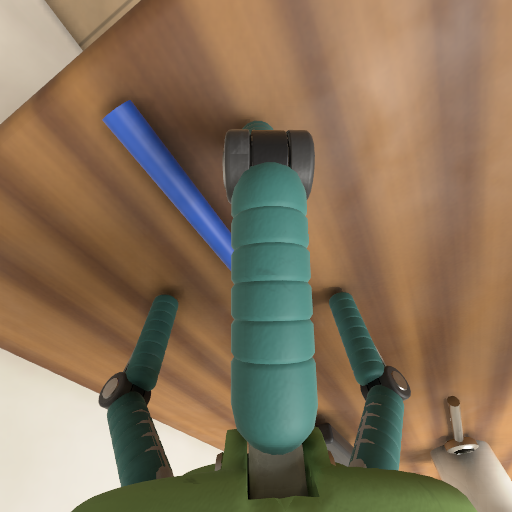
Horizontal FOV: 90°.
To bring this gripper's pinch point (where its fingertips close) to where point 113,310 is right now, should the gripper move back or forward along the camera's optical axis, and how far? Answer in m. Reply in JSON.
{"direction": "forward", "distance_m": 0.026}

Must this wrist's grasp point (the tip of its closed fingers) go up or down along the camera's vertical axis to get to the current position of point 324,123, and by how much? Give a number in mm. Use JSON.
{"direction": "up", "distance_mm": 52}

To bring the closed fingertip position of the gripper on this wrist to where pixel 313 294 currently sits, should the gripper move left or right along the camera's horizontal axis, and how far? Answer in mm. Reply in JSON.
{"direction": "right", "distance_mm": 35}

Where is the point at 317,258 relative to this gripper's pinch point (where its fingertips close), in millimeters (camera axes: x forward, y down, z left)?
(5, -1, -33)

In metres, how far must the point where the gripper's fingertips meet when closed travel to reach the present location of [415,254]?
0.086

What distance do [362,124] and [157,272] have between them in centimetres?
11.8

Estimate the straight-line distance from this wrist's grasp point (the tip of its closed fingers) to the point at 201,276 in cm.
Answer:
3.3

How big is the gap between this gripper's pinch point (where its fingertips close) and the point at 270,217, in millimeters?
91

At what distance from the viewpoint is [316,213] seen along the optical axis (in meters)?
0.119

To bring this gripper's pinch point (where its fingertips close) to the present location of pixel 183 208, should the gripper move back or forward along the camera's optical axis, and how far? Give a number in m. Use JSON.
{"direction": "back", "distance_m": 0.028}

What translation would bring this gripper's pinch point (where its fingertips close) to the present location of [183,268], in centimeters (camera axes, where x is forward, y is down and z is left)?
(0.7, 0.4, 3.9)

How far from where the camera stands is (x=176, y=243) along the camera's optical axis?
0.127m

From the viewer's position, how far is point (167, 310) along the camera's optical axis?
0.442 ft

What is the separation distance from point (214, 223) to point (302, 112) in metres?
0.054

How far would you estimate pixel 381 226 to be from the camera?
0.125 m

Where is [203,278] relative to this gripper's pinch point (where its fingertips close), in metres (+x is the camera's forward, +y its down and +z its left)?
(0.012, 0.010, 0.029)

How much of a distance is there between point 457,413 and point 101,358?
1.084ft

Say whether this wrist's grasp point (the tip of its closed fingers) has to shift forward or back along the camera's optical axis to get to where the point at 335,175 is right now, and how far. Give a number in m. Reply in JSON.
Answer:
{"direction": "back", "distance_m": 0.023}

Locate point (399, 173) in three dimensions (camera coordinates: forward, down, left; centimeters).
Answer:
(10.9, -3.5, -6.1)

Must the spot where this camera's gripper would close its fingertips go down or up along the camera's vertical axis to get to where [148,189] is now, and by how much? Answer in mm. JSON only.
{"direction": "up", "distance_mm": 31}
